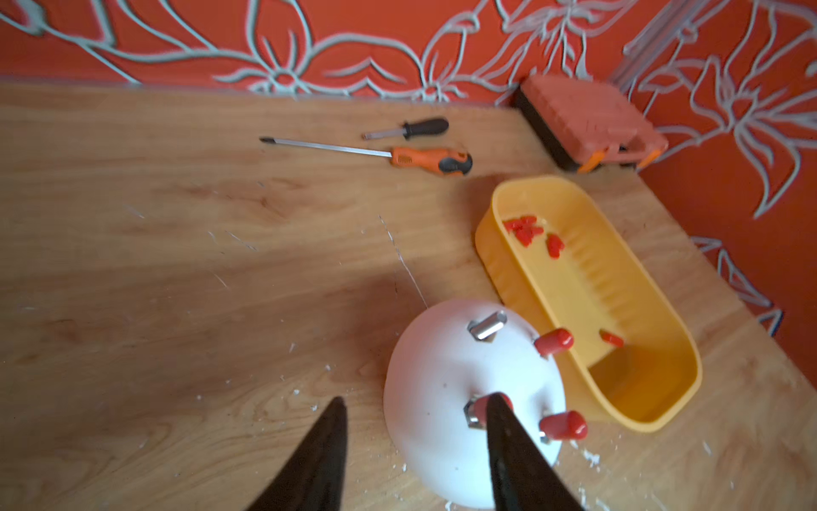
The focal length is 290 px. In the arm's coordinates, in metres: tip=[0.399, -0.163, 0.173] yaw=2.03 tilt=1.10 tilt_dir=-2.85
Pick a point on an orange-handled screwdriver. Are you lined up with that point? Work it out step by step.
Orange-handled screwdriver: at (447, 162)
Going straight down, the gripper lands at: (350, 436)
Offset right in the picture ≈ 0.085 m
Offset up in the picture ≈ 0.282 m
Picture right, in the arm's axes = (cos(yaw), sin(yaw)) = (cos(2.03), sin(2.03)) = (-0.443, 0.896)
Picture up, in the arm's axes = (-sin(yaw), cos(yaw)) = (-0.896, -0.443)
Move = offset right · picture right + offset up · picture up = 0.085 · (-0.443, 0.896) + 0.282 · (-0.896, -0.443) = (-0.290, -0.049) m
New position = tip + move = (0.399, -0.163) + (-0.290, -0.049) = (0.109, -0.212) m
Distance to move = √((-0.290)² + (-0.049)²) = 0.294 m
Lined up (within 0.02 m)? 0.294 ≥ 0.02, so no
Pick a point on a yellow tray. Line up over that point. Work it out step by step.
Yellow tray: at (585, 291)
Going straight down, the gripper lands at: (350, 436)
Offset right in the picture ≈ 0.281 m
Offset up in the picture ≈ 0.152 m
Picture right, in the arm's axes = (cos(yaw), sin(yaw)) = (cos(2.03), sin(2.03)) = (-0.443, 0.896)
Picture up, in the arm's axes = (-sin(yaw), cos(yaw)) = (-0.896, -0.443)
Move = offset right · picture right + offset up · picture up = 0.281 · (-0.443, 0.896) + 0.152 · (-0.896, -0.443) = (-0.261, 0.184) m
New position = tip + move = (0.399, -0.163) + (-0.261, 0.184) = (0.138, 0.021) m
Distance to move = √((-0.261)² + 0.184²) = 0.319 m
Lined up to begin with (within 0.02 m)? 0.319 ≥ 0.02, so no
